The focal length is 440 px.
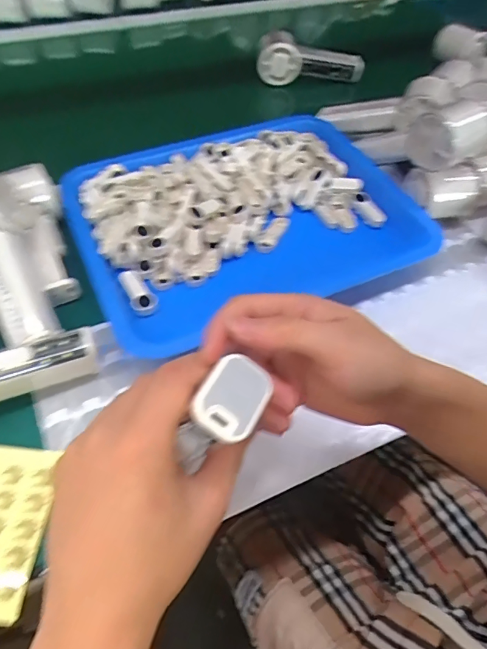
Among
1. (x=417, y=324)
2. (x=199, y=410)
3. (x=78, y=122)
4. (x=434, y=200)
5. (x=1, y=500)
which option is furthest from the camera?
(x=78, y=122)

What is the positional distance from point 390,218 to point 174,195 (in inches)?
9.13

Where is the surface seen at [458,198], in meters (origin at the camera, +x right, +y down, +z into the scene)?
(0.233, -0.137, 0.473)

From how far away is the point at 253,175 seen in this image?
47.8 centimetres

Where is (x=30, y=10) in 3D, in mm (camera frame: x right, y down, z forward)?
(-361, -531, 739)

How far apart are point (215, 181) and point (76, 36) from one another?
0.556m

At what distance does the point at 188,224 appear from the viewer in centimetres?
43.4

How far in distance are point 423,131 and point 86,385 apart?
402 millimetres

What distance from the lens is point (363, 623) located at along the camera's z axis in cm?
42.6

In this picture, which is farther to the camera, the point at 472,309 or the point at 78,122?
the point at 78,122

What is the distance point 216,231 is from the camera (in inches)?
17.59

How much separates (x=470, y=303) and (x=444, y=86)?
284 millimetres

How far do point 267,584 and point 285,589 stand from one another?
0.023m

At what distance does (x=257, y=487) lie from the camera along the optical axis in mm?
324

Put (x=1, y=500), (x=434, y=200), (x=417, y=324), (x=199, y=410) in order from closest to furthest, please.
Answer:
1. (x=199, y=410)
2. (x=1, y=500)
3. (x=417, y=324)
4. (x=434, y=200)

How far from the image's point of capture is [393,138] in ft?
1.605

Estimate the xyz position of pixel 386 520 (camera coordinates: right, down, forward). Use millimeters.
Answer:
(165, 226, 505)

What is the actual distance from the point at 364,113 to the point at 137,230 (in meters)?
0.336

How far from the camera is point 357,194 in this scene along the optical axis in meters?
0.491

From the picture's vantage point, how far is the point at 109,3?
78.2 centimetres

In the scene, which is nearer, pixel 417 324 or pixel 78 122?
pixel 417 324

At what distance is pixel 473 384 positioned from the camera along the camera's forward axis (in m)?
0.278

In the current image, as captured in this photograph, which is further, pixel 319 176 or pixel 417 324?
pixel 319 176
